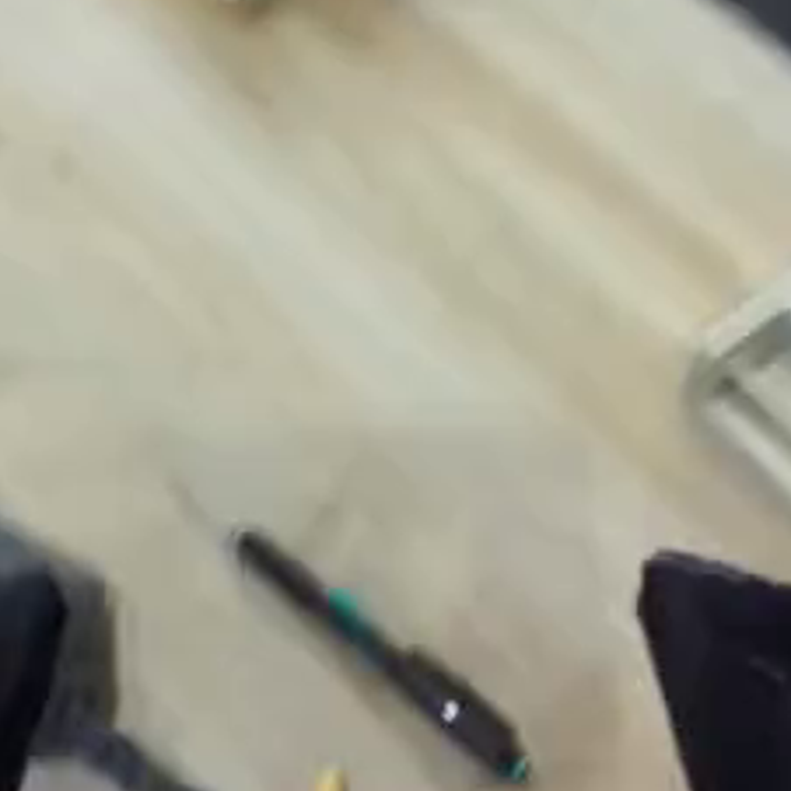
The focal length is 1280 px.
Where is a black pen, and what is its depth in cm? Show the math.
Location: (435, 691)
Edge pixels: (245, 531), (531, 773)
Apparent size = sqrt((531 - 245)^2 + (773 - 531)^2) = 375 px
True size ≈ 13.2 cm
Distance from the camera = focal length * true size / apparent size = 1280 * 13.2 / 375 = 45.1 cm
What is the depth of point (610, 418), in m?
0.479
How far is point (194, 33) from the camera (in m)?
0.577
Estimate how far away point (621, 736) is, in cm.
43.2
